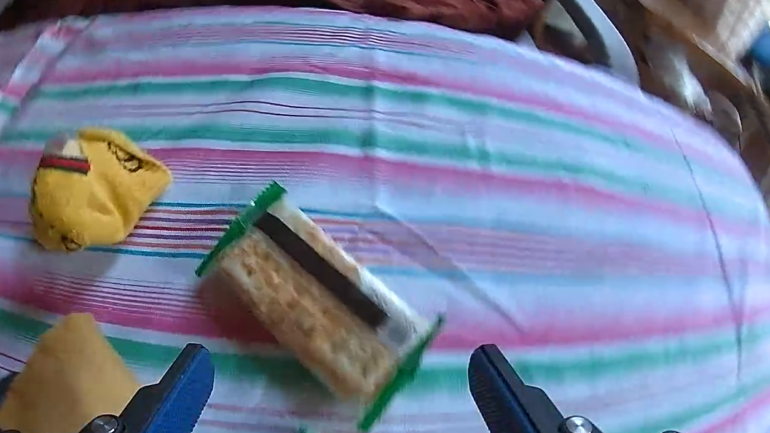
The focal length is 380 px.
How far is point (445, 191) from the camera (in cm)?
21.2
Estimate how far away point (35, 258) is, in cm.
17.2
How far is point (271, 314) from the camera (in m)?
0.157
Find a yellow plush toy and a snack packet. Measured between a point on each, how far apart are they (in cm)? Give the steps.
Yellow plush toy: at (94, 186), depth ≈ 15.5 cm
Snack packet: at (346, 327), depth ≈ 15.5 cm
Gap across the image ≈ 13.8 cm
Depth gap = 15.5 - 15.5 = 0.0 cm
Distance = sqrt(gap across the image^2 + depth gap^2) = sqrt(13.8^2 + 0.0^2) = 13.8 cm
